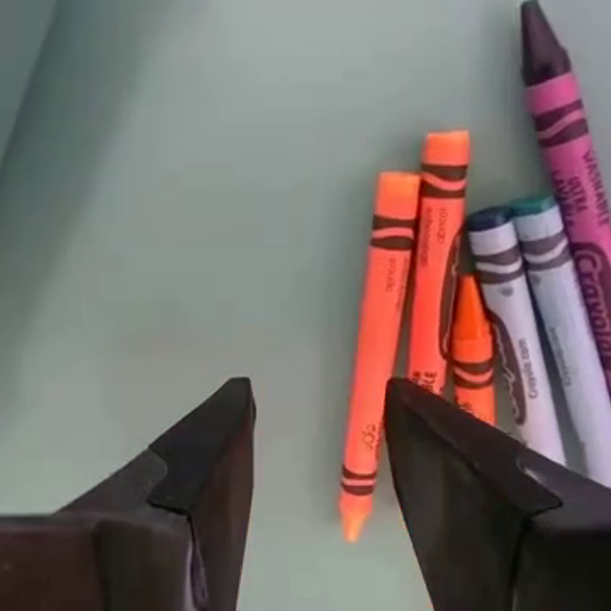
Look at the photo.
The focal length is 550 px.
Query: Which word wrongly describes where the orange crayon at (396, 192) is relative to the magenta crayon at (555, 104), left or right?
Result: right
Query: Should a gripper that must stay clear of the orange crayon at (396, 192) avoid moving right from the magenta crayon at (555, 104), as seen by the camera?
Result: no
